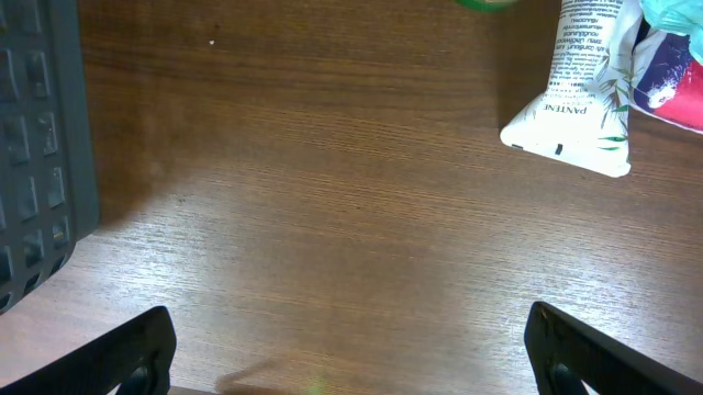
(1) which way in the cam pic up or down so the jaws face the white Pantene sachet
[1] up
[2] down
Solution: [1] up
(2) What forward advance puts the fingertips level with the white Pantene sachet?
[1] 2.5 in
[2] 5.2 in
[3] 10.7 in
Solution: [2] 5.2 in
(3) teleop check: sideways distance from claw to the white Pantene sachet?
[1] right 5.0 in
[2] left 5.0 in
Solution: [1] right 5.0 in
